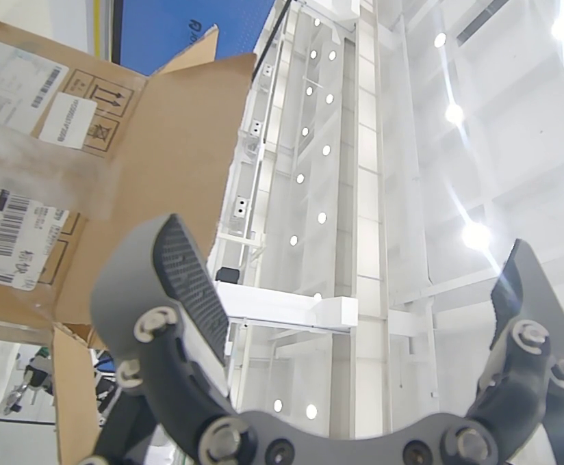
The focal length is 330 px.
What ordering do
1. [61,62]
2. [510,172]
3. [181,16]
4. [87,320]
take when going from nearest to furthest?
[87,320] < [61,62] < [181,16] < [510,172]

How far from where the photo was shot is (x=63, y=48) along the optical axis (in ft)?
1.011

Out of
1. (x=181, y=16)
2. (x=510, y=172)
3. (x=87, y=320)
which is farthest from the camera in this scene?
(x=510, y=172)

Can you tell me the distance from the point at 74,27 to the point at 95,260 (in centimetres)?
253.8

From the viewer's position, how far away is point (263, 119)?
7065 millimetres

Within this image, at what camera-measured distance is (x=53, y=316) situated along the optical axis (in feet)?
0.799

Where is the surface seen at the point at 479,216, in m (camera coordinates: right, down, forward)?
(2.457, -0.200, 3.729)

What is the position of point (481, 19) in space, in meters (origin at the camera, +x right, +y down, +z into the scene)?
(2.741, -3.021, 4.007)

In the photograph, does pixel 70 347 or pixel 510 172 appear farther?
pixel 510 172

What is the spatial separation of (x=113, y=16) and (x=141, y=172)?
9.860 ft

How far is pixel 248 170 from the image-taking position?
6.950 m

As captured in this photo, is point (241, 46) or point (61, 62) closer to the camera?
point (61, 62)

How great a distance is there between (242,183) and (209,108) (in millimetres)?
6723

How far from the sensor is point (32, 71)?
29.2cm

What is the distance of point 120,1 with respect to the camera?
244.0cm

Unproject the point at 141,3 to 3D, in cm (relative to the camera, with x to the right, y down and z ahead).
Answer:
(-100.5, -162.4, 243.2)

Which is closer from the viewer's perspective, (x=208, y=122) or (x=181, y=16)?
(x=208, y=122)

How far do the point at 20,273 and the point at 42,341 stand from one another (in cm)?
5.8

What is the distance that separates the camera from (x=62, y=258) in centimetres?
25.5

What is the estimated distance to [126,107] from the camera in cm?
30.7

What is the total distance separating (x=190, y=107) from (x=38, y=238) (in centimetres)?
14.4

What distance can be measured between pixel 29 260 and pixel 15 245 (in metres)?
0.013

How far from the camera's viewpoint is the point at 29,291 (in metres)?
0.243
